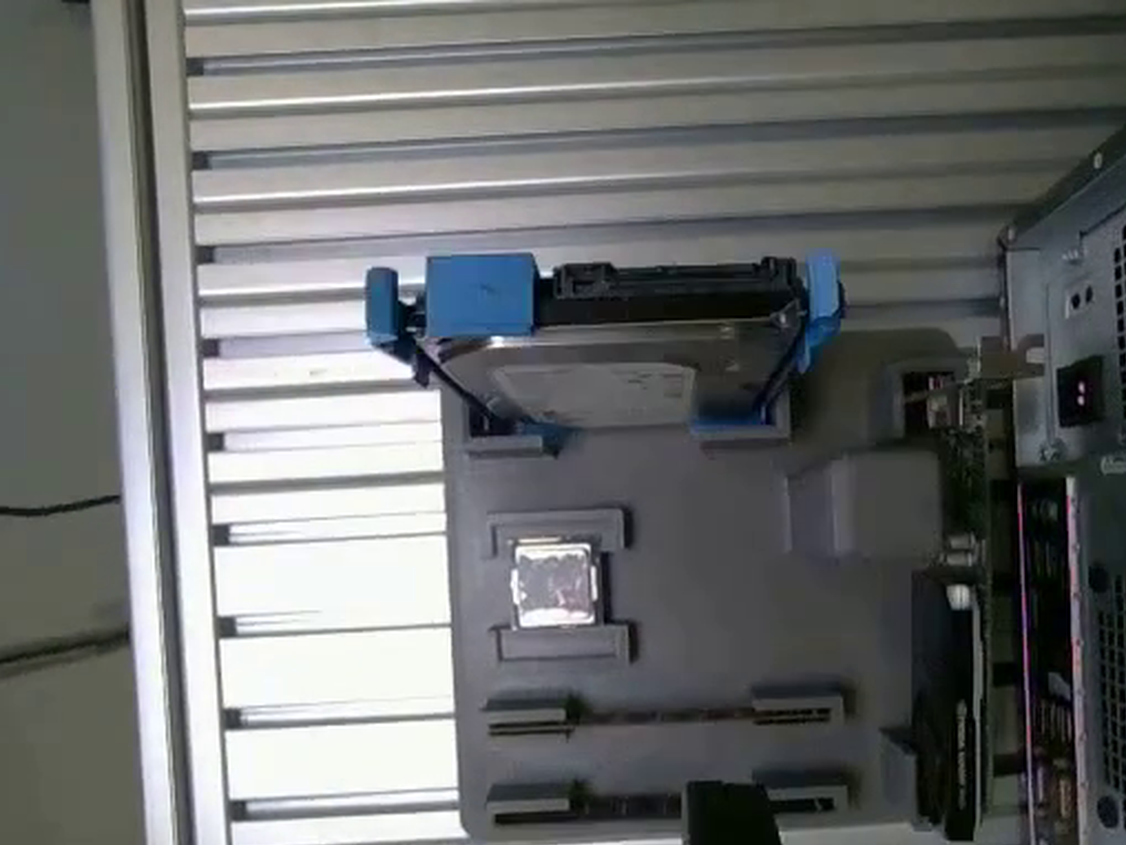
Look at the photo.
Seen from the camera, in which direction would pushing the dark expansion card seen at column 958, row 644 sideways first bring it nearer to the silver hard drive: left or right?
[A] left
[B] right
[A]
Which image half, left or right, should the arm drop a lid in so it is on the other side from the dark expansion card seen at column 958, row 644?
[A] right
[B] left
[B]
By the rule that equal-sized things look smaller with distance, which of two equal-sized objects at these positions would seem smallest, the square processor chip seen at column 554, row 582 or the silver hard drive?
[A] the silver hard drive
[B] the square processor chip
[B]
